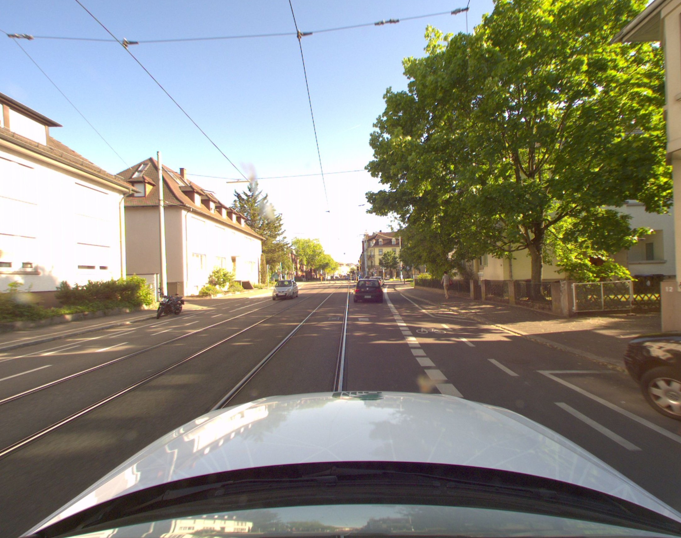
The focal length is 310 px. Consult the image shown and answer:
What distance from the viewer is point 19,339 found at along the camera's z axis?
9579 mm

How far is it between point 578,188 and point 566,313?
14.1 ft

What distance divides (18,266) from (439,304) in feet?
60.6

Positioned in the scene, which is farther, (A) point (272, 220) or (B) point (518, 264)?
(A) point (272, 220)

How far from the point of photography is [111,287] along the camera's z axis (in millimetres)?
15051

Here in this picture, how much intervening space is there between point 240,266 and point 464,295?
91.6ft

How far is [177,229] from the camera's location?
2533 centimetres

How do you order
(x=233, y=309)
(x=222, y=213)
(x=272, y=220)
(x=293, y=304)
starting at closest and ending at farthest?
1. (x=233, y=309)
2. (x=293, y=304)
3. (x=222, y=213)
4. (x=272, y=220)

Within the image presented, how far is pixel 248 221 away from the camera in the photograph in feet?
169

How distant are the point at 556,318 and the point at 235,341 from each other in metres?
9.52

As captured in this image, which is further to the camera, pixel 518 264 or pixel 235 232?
pixel 235 232

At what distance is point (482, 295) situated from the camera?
1587cm

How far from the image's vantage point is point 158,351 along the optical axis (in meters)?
7.10

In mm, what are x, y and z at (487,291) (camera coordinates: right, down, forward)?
(7661, 1142, 15470)

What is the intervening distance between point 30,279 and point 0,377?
10553 millimetres

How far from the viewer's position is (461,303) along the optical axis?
1488cm

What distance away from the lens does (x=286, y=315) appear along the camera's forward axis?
498 inches

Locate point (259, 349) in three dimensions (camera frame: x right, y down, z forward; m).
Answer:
(-1.75, 1.73, 6.71)

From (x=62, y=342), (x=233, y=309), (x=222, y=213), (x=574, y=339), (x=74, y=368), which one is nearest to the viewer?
(x=74, y=368)

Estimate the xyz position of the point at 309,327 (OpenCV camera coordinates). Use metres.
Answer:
(-0.90, 1.77, 9.29)

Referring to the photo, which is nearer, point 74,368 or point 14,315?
point 74,368

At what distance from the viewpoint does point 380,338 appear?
7.39 metres

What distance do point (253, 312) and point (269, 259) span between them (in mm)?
37250
